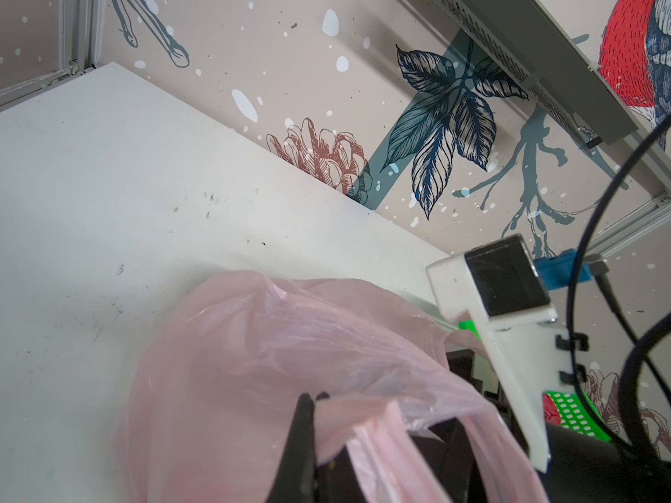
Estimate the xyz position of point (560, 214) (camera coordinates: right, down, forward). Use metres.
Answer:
(0.571, -0.089, 0.775)

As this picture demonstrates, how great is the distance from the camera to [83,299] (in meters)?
0.230

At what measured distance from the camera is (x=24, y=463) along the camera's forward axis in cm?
16.2

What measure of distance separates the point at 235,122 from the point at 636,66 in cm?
76.4

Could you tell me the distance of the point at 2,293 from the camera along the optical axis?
0.200m

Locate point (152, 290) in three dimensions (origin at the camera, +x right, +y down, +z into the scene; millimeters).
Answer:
(-185, 37, 272)

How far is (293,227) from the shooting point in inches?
18.64

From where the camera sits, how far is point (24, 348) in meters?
0.190

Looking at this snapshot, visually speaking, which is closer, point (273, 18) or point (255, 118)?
point (273, 18)

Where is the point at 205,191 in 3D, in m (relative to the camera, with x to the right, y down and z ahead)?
(-0.193, -0.083, 0.401)

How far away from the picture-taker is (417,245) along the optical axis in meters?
0.728

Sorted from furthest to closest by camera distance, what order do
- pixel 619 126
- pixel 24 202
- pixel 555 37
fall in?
pixel 619 126
pixel 555 37
pixel 24 202

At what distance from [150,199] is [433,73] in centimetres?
53.0

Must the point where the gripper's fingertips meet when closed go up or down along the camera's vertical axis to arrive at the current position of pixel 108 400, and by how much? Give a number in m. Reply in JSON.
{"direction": "down", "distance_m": 0.057}

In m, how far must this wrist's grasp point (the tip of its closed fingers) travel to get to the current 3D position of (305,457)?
0.027

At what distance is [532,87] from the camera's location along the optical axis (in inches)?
16.49

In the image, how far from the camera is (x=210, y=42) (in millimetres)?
473

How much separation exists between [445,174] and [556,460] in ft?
2.044

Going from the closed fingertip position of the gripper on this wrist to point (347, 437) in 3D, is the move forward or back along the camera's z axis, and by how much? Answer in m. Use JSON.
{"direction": "back", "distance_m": 0.023}

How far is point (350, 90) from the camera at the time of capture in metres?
0.550

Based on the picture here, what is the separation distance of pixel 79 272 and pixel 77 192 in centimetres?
9.9

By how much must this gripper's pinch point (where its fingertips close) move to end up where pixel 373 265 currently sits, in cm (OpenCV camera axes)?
(8.0, -2.4, 45.6)

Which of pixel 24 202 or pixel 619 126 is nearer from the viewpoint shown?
pixel 24 202

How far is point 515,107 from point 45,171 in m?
0.770

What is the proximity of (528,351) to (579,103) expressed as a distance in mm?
451

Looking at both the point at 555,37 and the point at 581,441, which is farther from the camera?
the point at 555,37

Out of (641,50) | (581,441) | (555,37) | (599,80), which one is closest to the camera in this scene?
(581,441)
